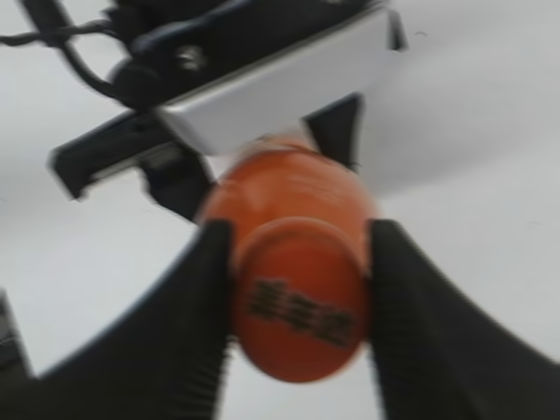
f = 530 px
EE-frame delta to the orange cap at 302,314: left: 0 mm, down: 9 mm, back: 7 mm
